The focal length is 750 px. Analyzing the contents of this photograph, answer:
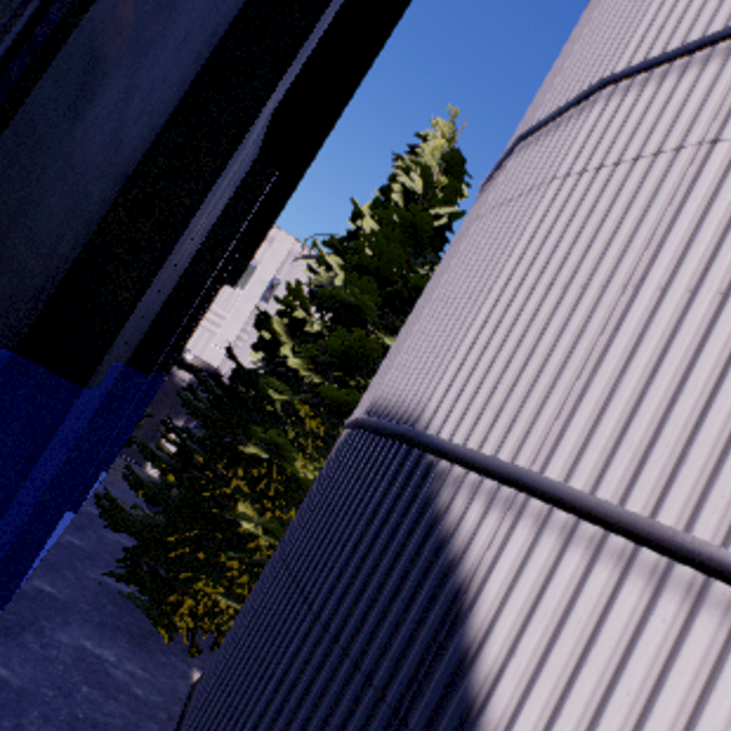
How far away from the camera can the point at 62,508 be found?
48.4ft

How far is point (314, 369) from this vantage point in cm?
1884

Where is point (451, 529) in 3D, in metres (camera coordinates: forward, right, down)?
(4.28, 0.51, 0.94)

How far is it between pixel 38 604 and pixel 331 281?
415 inches

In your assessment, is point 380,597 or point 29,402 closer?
point 380,597

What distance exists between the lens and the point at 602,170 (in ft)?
16.5

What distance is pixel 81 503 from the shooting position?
79.7 ft

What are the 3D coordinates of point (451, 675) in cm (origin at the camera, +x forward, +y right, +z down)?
(367, 44, 153)

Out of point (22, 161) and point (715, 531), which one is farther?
point (22, 161)

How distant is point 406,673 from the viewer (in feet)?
12.9

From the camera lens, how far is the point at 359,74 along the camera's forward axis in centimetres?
1013

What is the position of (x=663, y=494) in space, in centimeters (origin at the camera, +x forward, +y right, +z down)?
(327, 134, 58)

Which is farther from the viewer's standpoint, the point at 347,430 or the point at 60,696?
the point at 60,696

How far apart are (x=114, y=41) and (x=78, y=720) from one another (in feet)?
38.2

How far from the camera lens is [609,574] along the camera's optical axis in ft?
10.8

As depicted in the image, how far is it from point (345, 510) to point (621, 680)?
9.76 feet

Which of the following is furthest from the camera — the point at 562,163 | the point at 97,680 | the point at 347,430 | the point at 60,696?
the point at 97,680

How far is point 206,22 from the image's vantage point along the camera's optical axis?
4.90 metres

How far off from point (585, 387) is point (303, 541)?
10.5ft

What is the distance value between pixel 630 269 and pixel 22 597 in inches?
599

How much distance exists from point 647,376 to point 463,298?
2.46 metres

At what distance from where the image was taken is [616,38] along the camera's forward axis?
611cm

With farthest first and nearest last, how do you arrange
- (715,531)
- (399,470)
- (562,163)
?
(562,163), (399,470), (715,531)
